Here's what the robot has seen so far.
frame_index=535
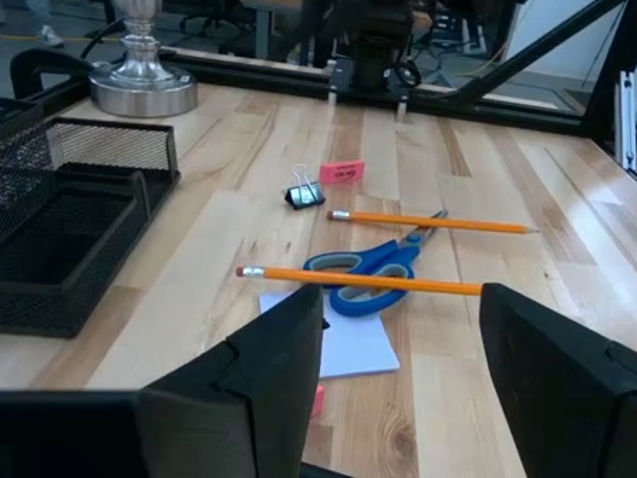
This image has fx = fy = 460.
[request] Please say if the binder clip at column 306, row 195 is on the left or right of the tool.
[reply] That's left.
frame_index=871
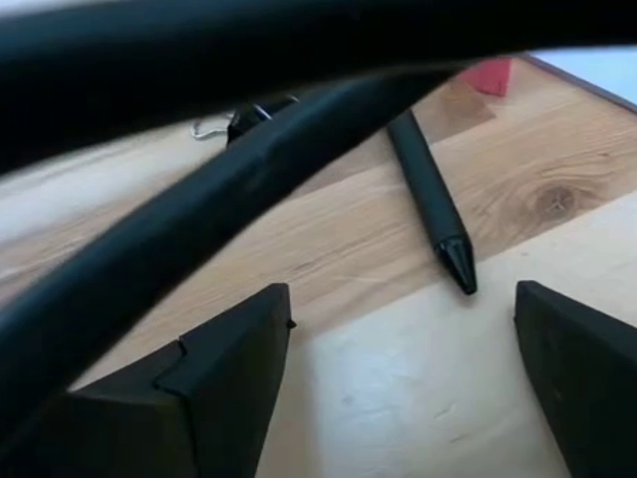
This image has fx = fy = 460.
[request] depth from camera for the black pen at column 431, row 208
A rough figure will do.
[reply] Roughly 12cm.
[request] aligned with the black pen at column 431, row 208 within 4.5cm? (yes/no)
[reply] Yes.
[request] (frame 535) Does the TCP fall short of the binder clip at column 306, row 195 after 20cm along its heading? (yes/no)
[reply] Yes.
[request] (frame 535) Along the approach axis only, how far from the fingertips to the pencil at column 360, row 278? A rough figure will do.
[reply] The pencil at column 360, row 278 is 19cm ahead.
